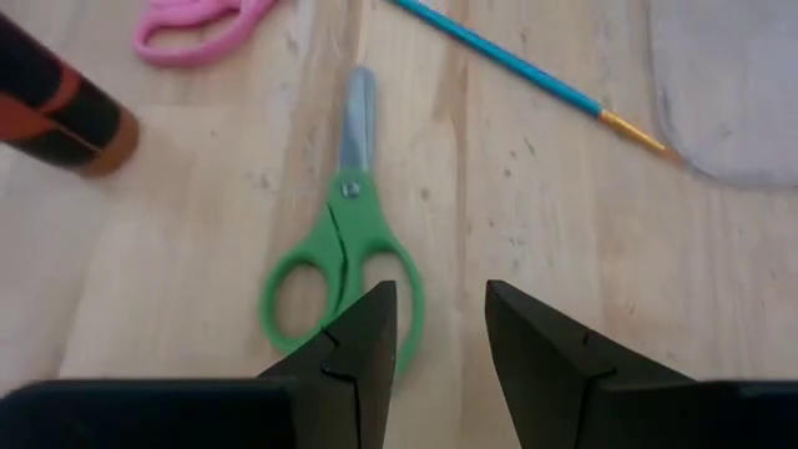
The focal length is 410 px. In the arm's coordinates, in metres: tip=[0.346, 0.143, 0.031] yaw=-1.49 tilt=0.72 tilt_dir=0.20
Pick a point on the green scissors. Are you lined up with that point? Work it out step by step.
Green scissors: at (342, 260)
Where the gripper would land if it went straight down: (441, 312)
Error right in the picture ≈ -0.035 m
Error up in the picture ≈ 0.018 m
Picture right, in the arm's axes = (cos(yaw), sin(yaw)) = (cos(-1.49), sin(-1.49)) = (0.081, -0.997)
Picture up, in the arm's axes = (-sin(yaw), cos(yaw)) = (0.997, 0.081)
Move = error right × picture right + error up × picture up = -0.035 × (0.081, -0.997) + 0.018 × (0.997, 0.081) = (0.015, 0.036) m
New position = tip + move = (0.346, 0.143) + (0.015, 0.036) = (0.361, 0.179) m
Length of the move = √(0.015² + 0.036²) = 0.039 m
Lined up (within 0.02 m)? 0.039 ≥ 0.02, so no
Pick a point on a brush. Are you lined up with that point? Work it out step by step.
Brush: at (526, 72)
Where the gripper would land if it went straight down: (441, 312)
Error right in the picture ≈ 0.038 m
Error up in the picture ≈ 0.094 m
Picture right, in the arm's axes = (cos(yaw), sin(yaw)) = (cos(-1.49), sin(-1.49)) = (0.081, -0.997)
Picture up, in the arm's axes = (-sin(yaw), cos(yaw)) = (0.997, 0.081)
Move = error right × picture right + error up × picture up = 0.038 × (0.081, -0.997) + 0.094 × (0.997, 0.081) = (0.097, -0.030) m
New position = tip + move = (0.346, 0.143) + (0.097, -0.030) = (0.443, 0.113) m
Length of the move = √(0.097² + (-0.030)²) = 0.102 m
Lined up (within 0.02 m)? 0.102 ≥ 0.02, so no
